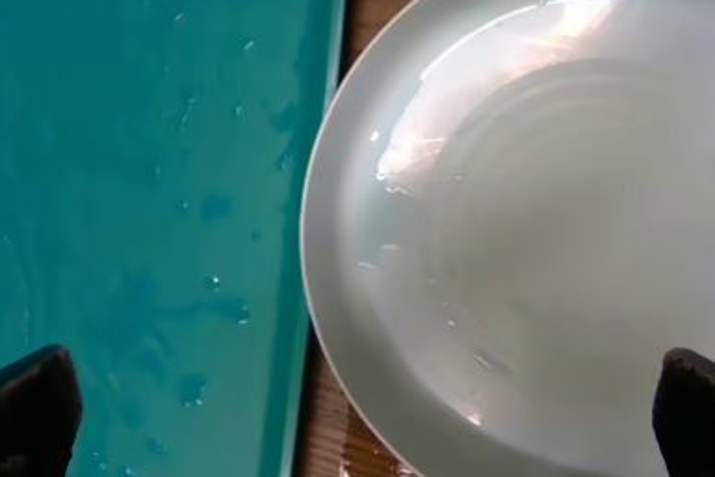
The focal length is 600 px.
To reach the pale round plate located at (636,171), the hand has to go right.
